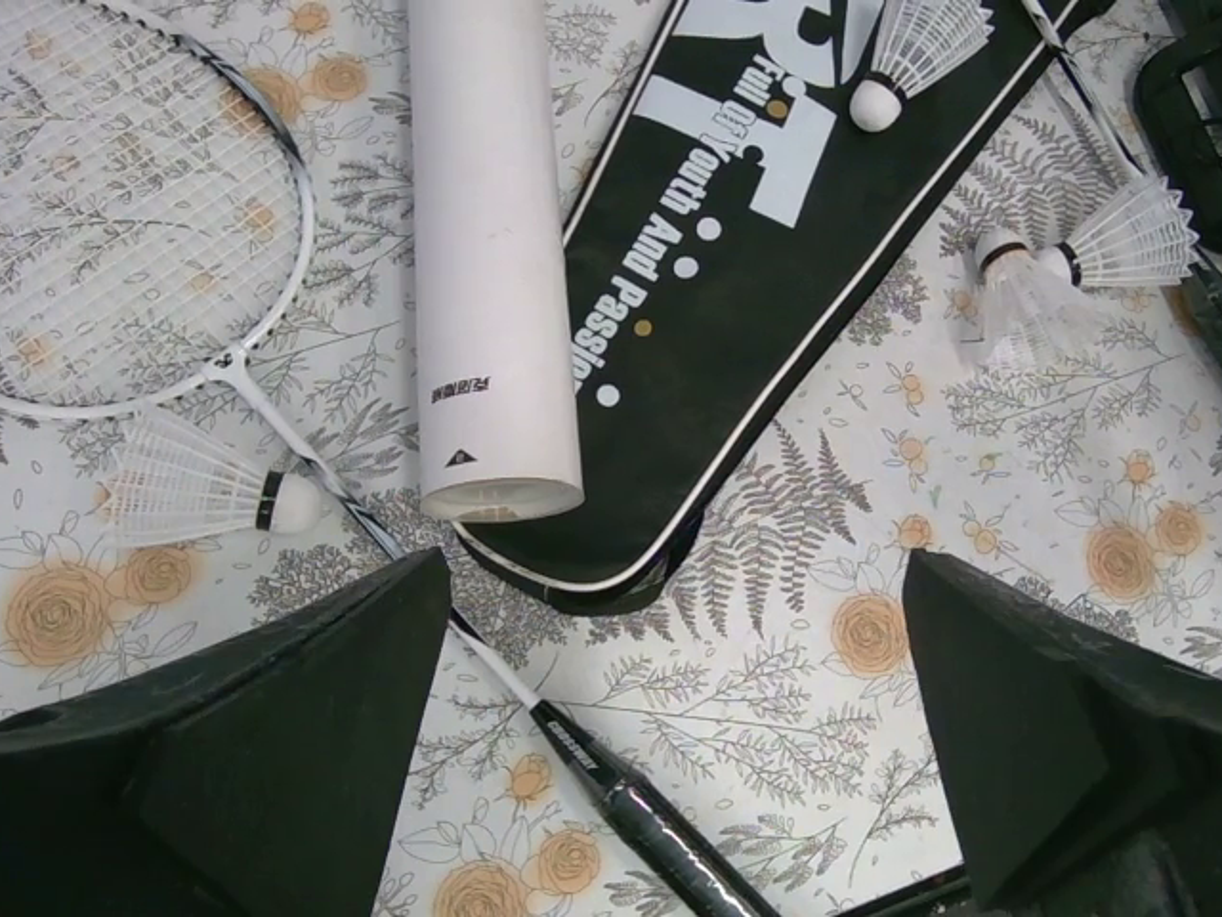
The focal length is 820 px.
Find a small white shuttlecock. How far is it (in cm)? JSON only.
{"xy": [1129, 249], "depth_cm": 43.5}
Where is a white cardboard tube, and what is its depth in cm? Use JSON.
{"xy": [499, 438], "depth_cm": 31.0}
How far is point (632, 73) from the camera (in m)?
0.454
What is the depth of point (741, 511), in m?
0.406
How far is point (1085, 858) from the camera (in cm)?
8.3
